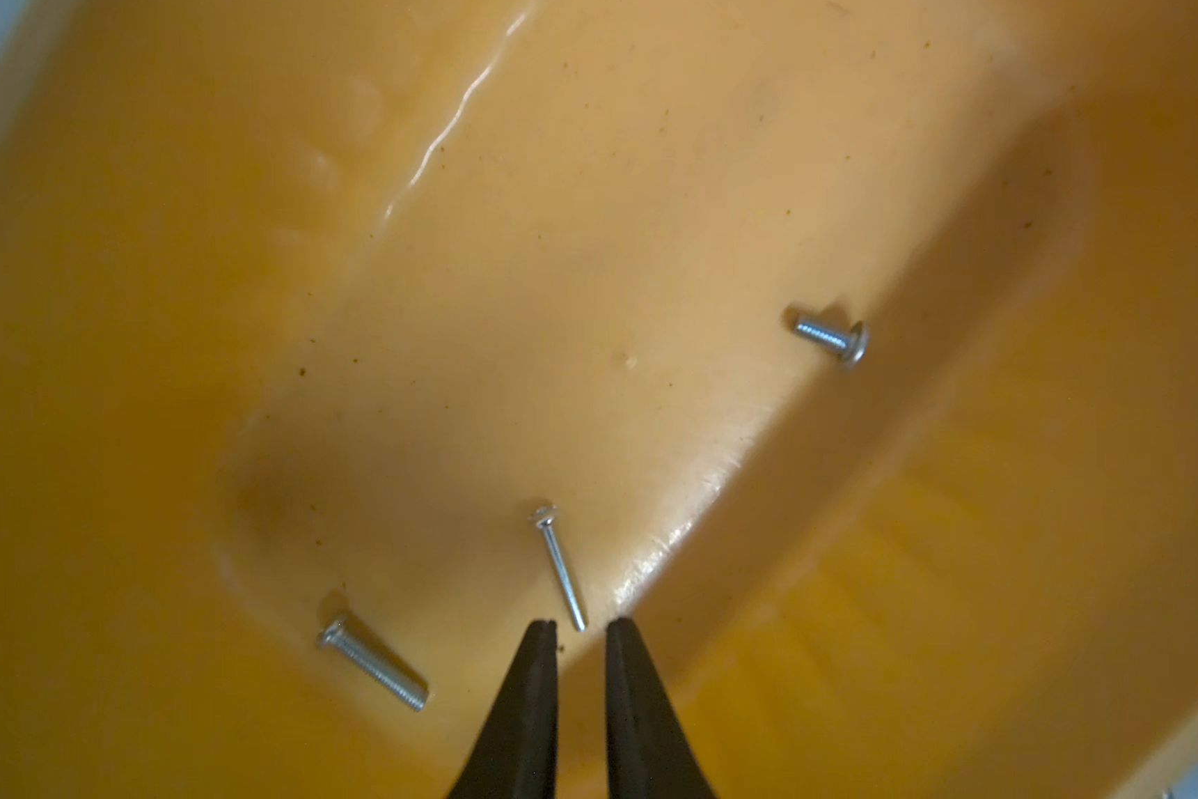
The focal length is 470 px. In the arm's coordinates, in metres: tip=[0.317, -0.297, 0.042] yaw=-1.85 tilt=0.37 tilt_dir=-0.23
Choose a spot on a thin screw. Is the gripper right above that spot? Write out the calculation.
Thin screw: at (557, 568)
Where the gripper would land: (590, 563)
Gap right in the picture ≈ -0.008 m
Gap up in the picture ≈ 0.000 m
Picture right, in the arm's axes = (cos(yaw), sin(yaw)) = (cos(-1.85), sin(-1.85)) = (-0.276, -0.961)
Picture up, in the arm's axes = (-sin(yaw), cos(yaw)) = (0.961, -0.276)
Move = gap right × picture right + gap up × picture up = -0.008 × (-0.276, -0.961) + 0.000 × (0.961, -0.276) = (0.002, 0.008) m
Target = tip + move = (0.317, -0.297) + (0.002, 0.008) = (0.319, -0.289) m
Distance to move = √(0.002² + 0.008²) = 0.008 m
Lined up (within 0.02 m)? 0.008 < 0.02, so yes
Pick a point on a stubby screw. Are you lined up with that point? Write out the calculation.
Stubby screw: at (832, 336)
Where the gripper would land: (590, 563)
Gap right in the picture ≈ 0.061 m
Gap up in the picture ≈ 0.057 m
Picture right, in the arm's axes = (cos(yaw), sin(yaw)) = (cos(-1.85), sin(-1.85)) = (-0.276, -0.961)
Picture up, in the arm's axes = (-sin(yaw), cos(yaw)) = (0.961, -0.276)
Move = gap right × picture right + gap up × picture up = 0.061 × (-0.276, -0.961) + 0.057 × (0.961, -0.276) = (0.038, -0.074) m
Target = tip + move = (0.317, -0.297) + (0.038, -0.074) = (0.355, -0.371) m
Distance to move = √(0.038² + (-0.074)²) = 0.083 m
Lined up (within 0.02 m)? 0.083 ≥ 0.02, so no
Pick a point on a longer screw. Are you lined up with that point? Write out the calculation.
Longer screw: at (373, 662)
Where the gripper would land: (590, 563)
Gap right in the picture ≈ -0.059 m
Gap up in the picture ≈ -0.024 m
Picture right, in the arm's axes = (cos(yaw), sin(yaw)) = (cos(-1.85), sin(-1.85)) = (-0.276, -0.961)
Picture up, in the arm's axes = (-sin(yaw), cos(yaw)) = (0.961, -0.276)
Move = gap right × picture right + gap up × picture up = -0.059 × (-0.276, -0.961) + (-0.024) × (0.961, -0.276) = (-0.007, 0.063) m
Target = tip + move = (0.317, -0.297) + (-0.007, 0.063) = (0.310, -0.234) m
Distance to move = √((-0.007)² + 0.063²) = 0.063 m
Lined up (within 0.02 m)? 0.063 ≥ 0.02, so no
